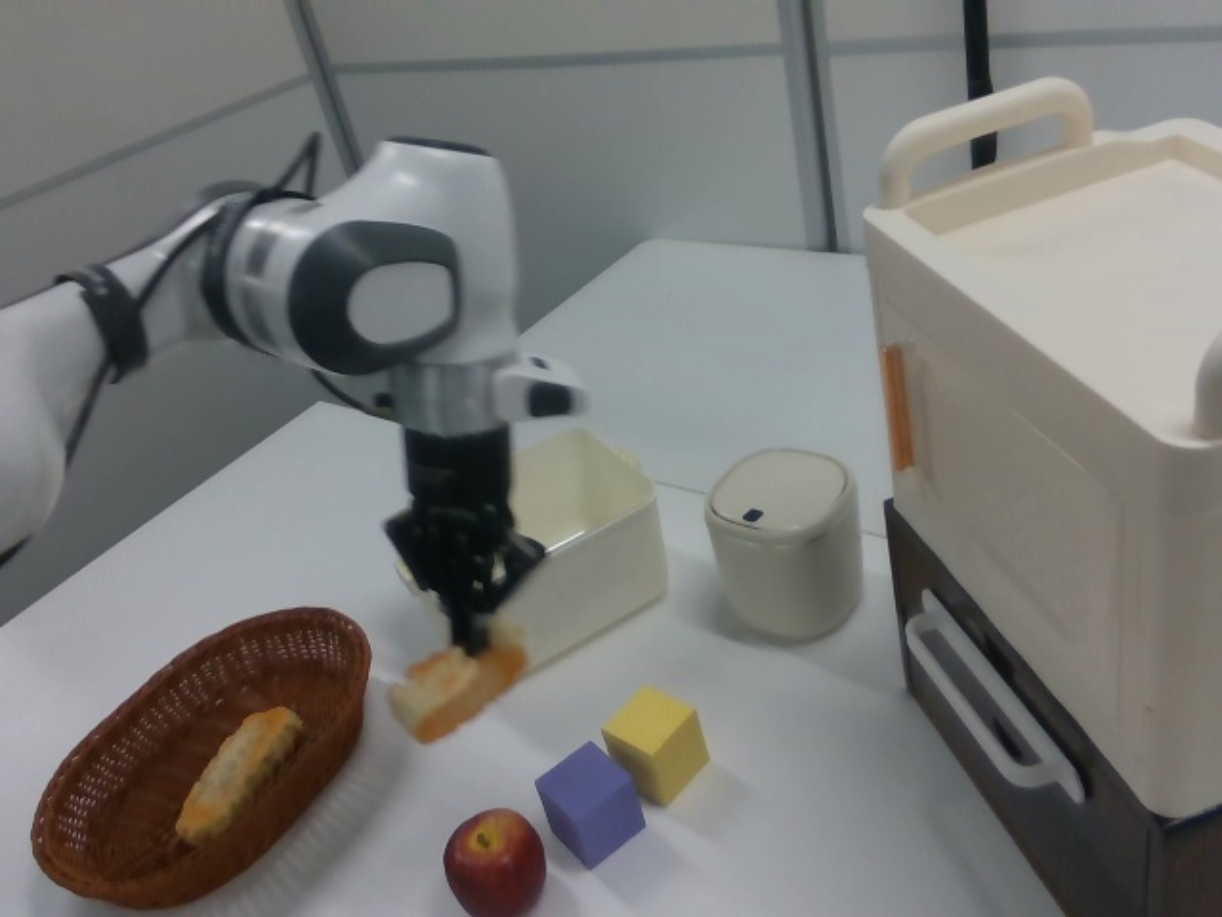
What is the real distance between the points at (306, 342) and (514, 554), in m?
0.220
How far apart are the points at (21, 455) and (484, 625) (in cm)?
37.2
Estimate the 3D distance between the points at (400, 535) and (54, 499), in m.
0.299
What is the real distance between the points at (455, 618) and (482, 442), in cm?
14.8
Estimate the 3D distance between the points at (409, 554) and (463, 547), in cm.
6.1
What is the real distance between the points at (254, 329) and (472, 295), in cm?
13.2
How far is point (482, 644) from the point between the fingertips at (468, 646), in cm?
1.8
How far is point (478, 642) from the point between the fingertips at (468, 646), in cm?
1.9
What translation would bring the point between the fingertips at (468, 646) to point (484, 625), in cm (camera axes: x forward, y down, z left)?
-1.7, -1.8, -1.3
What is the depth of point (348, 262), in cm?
64.0
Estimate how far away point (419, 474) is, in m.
0.773
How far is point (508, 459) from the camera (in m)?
0.788
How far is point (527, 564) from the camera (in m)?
0.785
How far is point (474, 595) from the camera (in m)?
0.817
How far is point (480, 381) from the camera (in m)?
0.740
